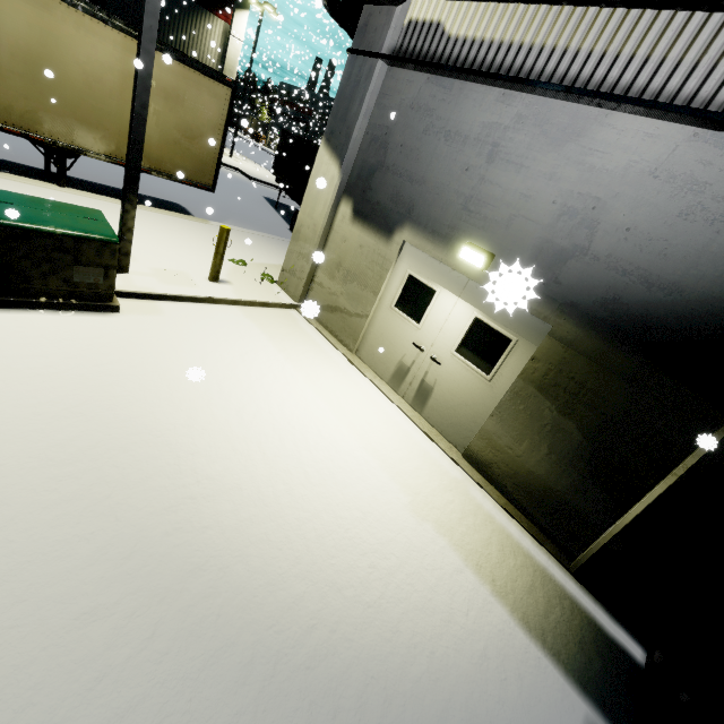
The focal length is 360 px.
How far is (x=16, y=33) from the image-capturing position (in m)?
6.87

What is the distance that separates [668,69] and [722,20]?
1.62 ft

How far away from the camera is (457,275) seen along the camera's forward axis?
5.94m

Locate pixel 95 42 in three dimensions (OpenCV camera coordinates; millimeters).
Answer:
(-5554, -6662, 7547)

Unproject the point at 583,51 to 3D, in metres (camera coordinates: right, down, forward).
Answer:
(2.76, -3.87, 4.52)

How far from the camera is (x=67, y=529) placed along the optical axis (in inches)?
113

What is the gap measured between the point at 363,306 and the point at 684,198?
4887mm

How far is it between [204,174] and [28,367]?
8.18 metres

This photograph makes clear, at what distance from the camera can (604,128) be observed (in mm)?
4406

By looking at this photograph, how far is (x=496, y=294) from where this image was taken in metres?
1.33

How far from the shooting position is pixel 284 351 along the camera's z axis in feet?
21.9

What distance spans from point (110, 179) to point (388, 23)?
10.4 metres

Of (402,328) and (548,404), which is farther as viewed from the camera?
(402,328)

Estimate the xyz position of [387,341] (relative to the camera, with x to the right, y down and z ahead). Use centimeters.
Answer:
(49, -41, 704)

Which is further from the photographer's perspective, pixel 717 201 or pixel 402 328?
pixel 402 328

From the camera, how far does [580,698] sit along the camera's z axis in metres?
3.39

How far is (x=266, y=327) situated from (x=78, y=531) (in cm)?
474

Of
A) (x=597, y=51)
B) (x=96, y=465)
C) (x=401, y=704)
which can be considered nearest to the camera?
(x=401, y=704)

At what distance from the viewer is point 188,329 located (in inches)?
236

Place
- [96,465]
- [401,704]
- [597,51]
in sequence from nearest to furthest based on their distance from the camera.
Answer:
[401,704] → [96,465] → [597,51]

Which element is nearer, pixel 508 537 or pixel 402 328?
pixel 508 537

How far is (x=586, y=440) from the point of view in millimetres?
4715

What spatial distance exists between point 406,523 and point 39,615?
10.9 ft
